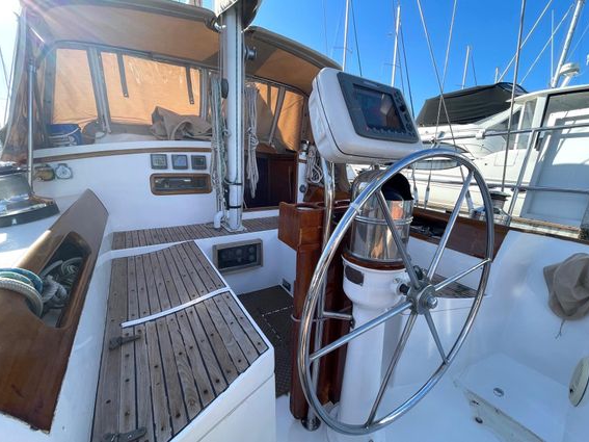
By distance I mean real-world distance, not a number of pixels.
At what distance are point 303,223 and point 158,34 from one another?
8.63ft

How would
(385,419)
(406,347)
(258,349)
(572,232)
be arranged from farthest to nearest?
1. (572,232)
2. (406,347)
3. (258,349)
4. (385,419)

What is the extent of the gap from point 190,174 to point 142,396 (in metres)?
2.30

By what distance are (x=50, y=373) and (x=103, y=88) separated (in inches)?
122

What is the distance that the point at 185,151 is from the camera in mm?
2739

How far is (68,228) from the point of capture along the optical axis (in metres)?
1.21

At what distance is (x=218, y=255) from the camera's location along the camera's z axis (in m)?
2.33

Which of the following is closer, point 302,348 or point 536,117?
point 302,348

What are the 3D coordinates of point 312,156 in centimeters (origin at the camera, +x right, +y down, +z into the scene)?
(23, -84, 343)

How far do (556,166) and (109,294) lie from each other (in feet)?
17.5

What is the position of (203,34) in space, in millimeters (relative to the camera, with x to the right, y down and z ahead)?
(-862, -1751, 2444)

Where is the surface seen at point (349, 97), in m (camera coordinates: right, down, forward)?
(0.15, -0.33, 0.71)

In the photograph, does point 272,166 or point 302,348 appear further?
point 272,166

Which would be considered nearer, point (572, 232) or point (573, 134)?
point (572, 232)

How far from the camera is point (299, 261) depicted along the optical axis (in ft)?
3.40

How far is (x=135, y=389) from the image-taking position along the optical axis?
903mm

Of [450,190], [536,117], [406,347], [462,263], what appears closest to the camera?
[406,347]

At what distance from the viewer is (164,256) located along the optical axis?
6.57 ft

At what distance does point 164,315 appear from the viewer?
1.29 meters

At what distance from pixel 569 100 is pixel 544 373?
498 centimetres

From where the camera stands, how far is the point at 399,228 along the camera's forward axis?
32.2 inches

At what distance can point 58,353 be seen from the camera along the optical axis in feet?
2.05

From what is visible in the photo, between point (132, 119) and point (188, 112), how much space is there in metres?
0.63
